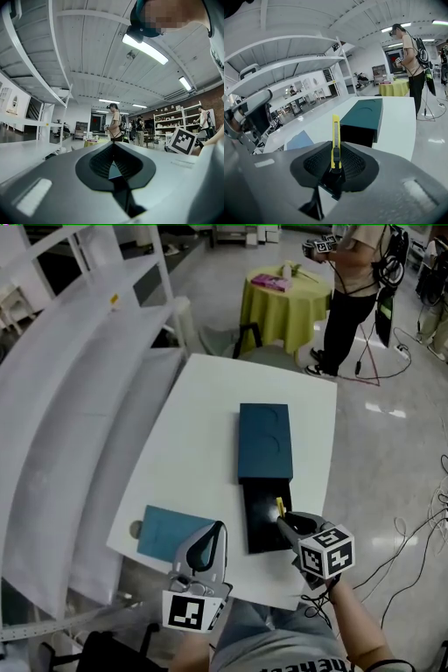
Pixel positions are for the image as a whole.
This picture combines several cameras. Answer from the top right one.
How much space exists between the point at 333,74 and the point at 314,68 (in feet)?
1.99

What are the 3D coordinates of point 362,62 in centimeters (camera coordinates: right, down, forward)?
(173.2, -330.0, 360.2)

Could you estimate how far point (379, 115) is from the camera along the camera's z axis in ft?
0.70

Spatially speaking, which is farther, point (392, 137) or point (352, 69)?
point (352, 69)

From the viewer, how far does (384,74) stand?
3.13 metres

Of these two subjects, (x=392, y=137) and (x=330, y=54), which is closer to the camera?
(x=392, y=137)

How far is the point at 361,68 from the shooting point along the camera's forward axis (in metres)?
3.88

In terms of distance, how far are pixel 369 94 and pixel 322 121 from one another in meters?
3.03

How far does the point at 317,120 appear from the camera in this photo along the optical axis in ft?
1.69

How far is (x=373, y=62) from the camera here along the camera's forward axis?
320.0cm

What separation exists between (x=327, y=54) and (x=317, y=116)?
164.1cm

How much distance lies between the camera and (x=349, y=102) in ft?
2.11

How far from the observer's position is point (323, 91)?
13.325ft

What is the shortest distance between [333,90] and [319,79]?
107.1 cm

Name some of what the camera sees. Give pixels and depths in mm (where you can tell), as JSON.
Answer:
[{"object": "knife", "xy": [334, 140]}, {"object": "box", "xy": [364, 114], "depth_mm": 256}]

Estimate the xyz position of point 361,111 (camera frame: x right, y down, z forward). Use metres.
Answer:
(0.114, -0.001, 0.285)

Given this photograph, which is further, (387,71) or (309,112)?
(387,71)

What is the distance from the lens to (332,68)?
1532 millimetres
